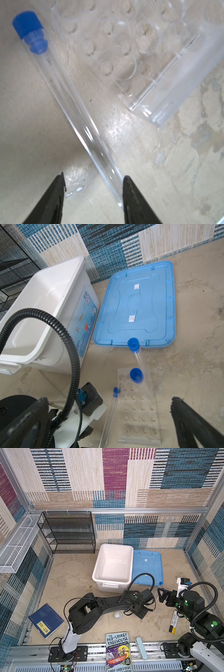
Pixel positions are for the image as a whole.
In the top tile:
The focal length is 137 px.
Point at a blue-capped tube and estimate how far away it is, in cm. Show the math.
Pixel: (73, 108)
Endpoints: (64, 114), (83, 103)
Apparent size = √((83 − 64)² + (114 − 103)²) = 22 px
Real size ≈ 1.6 cm
Distance = focal length × real size ÷ apparent size = 137 × 1.6 ÷ 22 = 10.0 cm
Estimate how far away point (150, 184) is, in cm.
12.7
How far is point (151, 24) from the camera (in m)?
0.10
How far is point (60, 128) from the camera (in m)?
0.11
